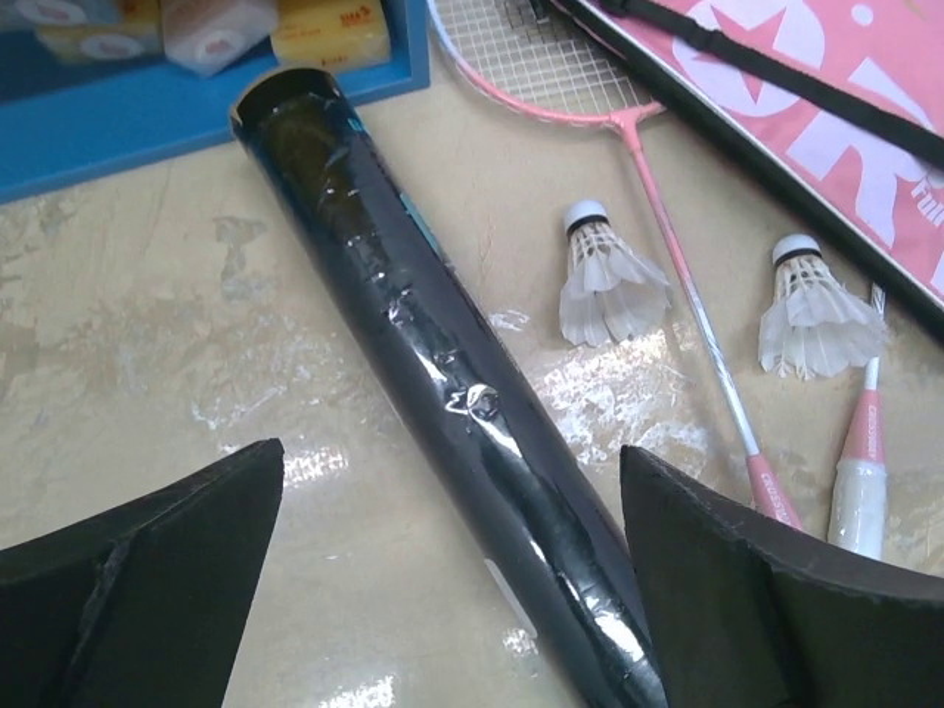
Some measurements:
tube visible: yes
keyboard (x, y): no keyboard in this image
